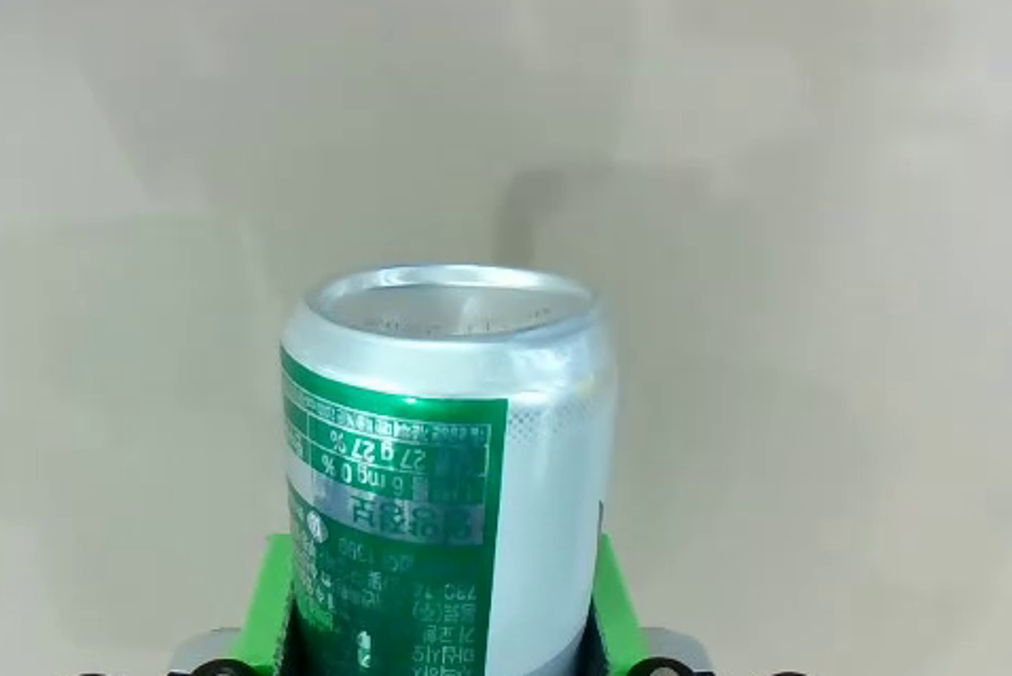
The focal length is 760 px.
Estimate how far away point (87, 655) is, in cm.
23.3
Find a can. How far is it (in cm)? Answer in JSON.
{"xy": [452, 390], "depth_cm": 9.4}
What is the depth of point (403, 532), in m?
0.100
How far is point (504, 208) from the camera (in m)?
0.192
